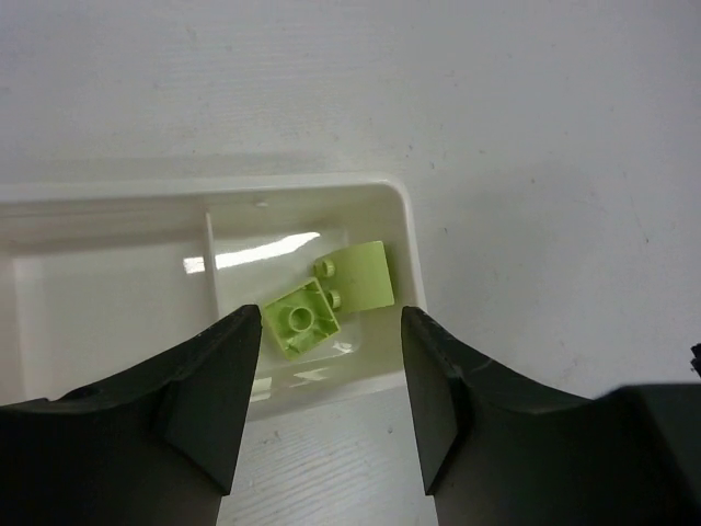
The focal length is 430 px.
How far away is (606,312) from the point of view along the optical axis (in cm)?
32.6

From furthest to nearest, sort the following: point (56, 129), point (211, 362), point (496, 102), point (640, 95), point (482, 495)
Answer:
point (640, 95), point (496, 102), point (56, 129), point (211, 362), point (482, 495)

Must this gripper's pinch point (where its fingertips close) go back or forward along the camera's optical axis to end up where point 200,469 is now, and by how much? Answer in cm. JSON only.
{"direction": "back", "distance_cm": 5.9}

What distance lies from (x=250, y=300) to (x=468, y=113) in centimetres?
19.8

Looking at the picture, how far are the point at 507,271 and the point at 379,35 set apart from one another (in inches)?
7.10

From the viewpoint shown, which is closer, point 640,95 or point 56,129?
point 56,129

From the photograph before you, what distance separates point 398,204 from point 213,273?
0.326ft

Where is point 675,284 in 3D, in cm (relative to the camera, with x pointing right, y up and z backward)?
(27.2, -1.3, -35.8)

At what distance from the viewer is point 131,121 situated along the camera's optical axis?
22.3 centimetres

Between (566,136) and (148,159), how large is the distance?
11.75 inches

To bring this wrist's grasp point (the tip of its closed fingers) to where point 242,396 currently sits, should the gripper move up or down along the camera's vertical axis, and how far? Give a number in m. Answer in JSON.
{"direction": "down", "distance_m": 0.021}

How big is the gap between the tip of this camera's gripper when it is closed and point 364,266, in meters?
0.060

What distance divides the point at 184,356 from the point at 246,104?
0.619 feet

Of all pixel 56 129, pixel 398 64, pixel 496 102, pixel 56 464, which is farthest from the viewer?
pixel 496 102

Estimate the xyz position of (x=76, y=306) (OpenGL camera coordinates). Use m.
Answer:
(-0.131, -0.018, -0.201)

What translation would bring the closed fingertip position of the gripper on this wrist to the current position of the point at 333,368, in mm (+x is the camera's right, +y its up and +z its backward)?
(-5, -41, -97)

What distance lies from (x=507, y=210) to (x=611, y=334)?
130 mm

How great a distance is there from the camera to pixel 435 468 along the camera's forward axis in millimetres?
100

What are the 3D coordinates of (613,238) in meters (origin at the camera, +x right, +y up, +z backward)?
(0.208, 0.025, -0.338)

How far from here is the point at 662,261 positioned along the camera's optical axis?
35.6 centimetres

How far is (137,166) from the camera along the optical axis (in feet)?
0.726

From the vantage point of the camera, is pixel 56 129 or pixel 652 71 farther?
pixel 652 71

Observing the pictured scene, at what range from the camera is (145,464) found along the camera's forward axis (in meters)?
0.066

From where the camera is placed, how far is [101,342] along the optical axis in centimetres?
20.3

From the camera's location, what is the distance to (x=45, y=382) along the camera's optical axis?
7.64 inches

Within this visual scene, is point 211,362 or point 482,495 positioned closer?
point 482,495

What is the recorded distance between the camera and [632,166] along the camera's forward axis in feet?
1.165
